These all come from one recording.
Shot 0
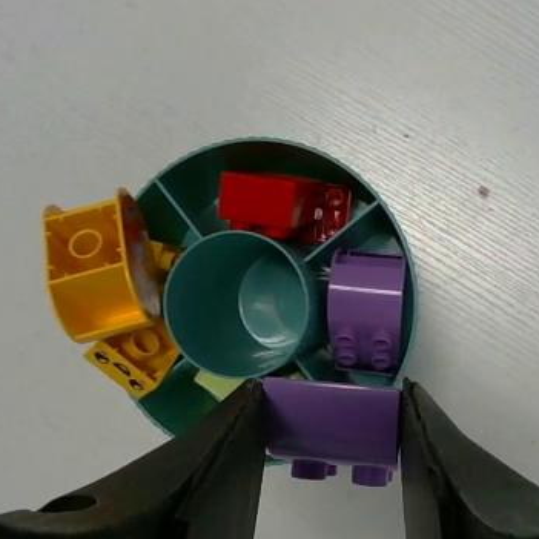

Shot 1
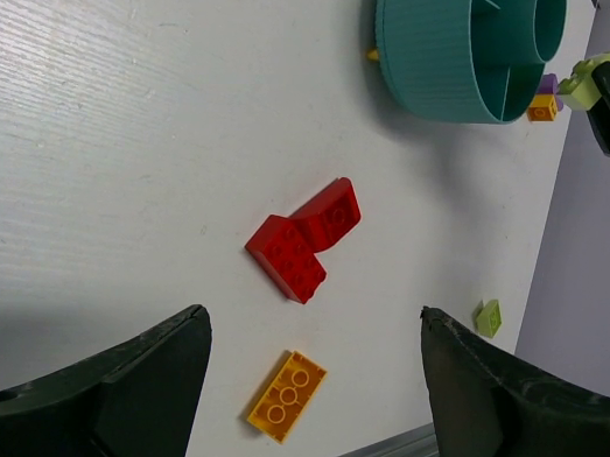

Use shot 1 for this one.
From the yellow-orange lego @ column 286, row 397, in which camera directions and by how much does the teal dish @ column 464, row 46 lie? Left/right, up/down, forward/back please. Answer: 122 millimeters right, 246 millimeters up, 55 millimeters back.
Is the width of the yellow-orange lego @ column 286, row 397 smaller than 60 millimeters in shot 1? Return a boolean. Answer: True
